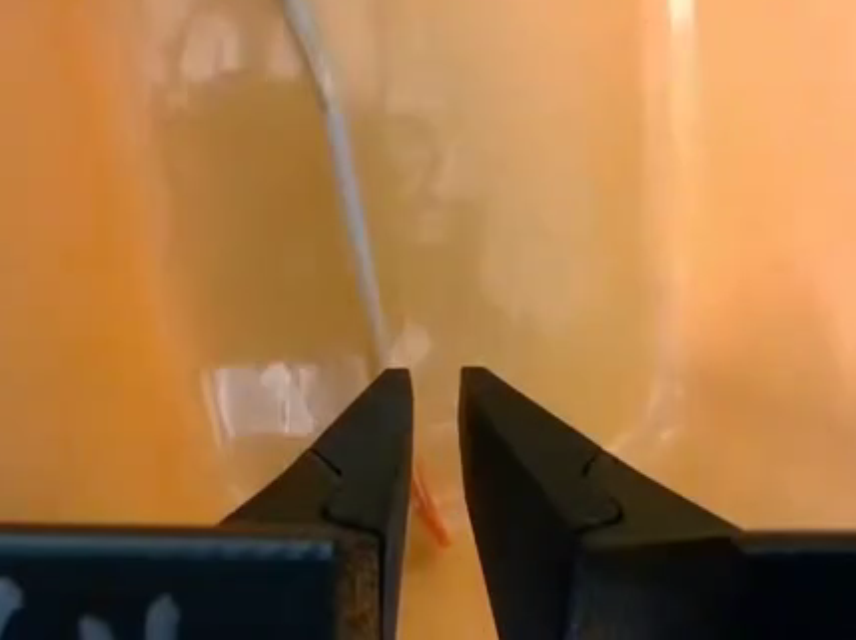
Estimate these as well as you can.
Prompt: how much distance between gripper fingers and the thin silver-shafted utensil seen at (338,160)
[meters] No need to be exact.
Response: 0.05

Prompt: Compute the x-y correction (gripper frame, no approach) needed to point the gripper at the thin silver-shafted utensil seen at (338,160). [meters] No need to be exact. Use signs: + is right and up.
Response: (-0.02, 0.03)

